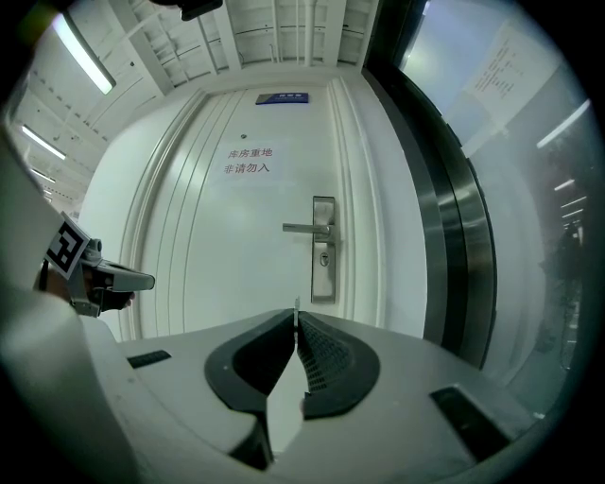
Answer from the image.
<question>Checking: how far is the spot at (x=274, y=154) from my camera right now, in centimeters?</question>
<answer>51.3cm.</answer>
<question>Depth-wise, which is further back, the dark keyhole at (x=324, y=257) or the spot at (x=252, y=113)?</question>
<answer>The spot at (x=252, y=113).</answer>
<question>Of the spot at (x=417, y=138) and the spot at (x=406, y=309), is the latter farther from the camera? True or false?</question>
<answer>False.</answer>
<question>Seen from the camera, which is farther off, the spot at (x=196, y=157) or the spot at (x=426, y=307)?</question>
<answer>The spot at (x=196, y=157).</answer>
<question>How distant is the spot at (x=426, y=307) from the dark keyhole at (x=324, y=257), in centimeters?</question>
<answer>40.4cm.</answer>
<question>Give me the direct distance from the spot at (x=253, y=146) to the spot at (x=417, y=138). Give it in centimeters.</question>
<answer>74.0cm.</answer>
